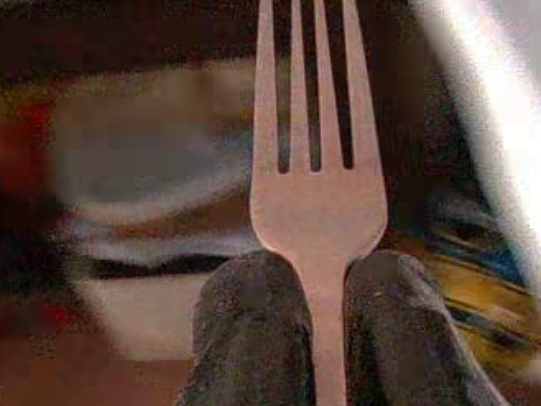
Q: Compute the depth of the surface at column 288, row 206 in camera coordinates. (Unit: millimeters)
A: 112
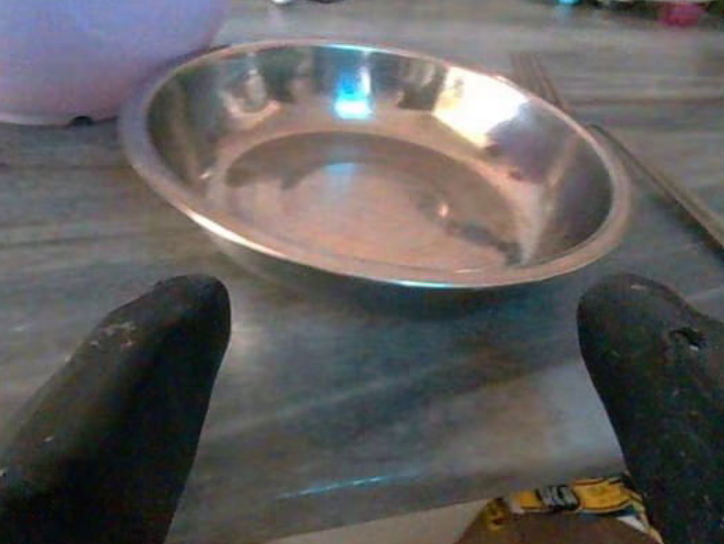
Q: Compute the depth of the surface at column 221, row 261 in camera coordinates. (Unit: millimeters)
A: 151
